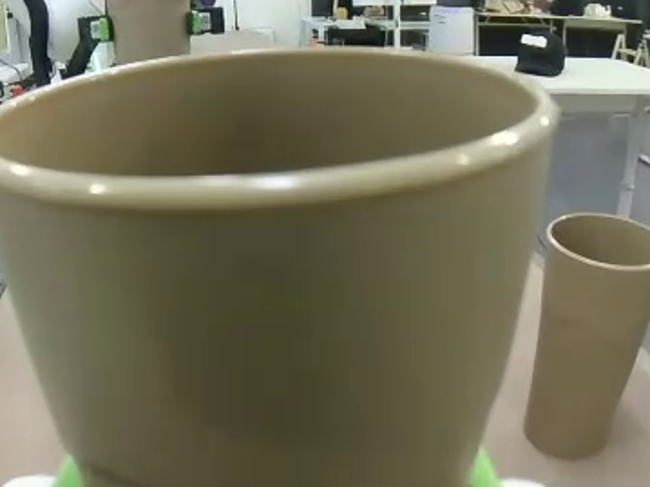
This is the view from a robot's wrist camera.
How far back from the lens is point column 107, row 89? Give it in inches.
3.8 inches
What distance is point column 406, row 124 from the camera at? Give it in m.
0.101 metres
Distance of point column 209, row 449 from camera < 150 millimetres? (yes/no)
yes
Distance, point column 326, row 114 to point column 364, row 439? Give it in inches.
2.3 inches
